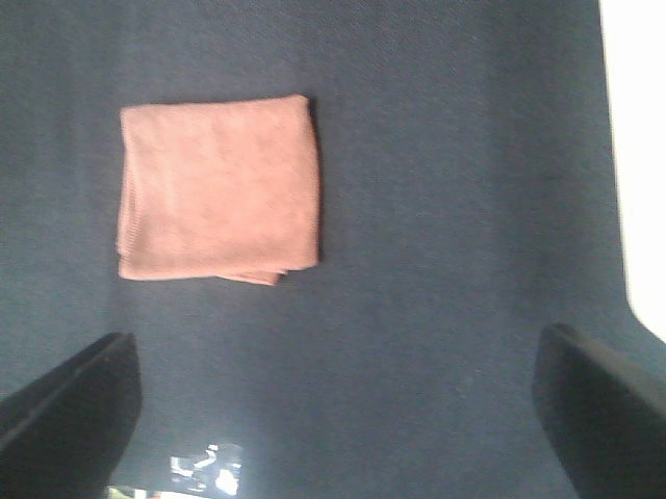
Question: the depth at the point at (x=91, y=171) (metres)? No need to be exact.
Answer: It's about 0.50 metres away.

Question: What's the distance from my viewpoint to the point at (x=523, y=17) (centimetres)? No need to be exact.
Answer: It's roughly 40 centimetres from the lens.

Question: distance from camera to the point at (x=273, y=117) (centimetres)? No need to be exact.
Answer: Around 44 centimetres.

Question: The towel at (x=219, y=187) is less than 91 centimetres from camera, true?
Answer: Yes

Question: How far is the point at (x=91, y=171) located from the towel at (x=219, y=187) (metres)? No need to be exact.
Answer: 0.14 metres

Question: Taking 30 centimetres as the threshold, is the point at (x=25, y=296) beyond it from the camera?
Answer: Yes

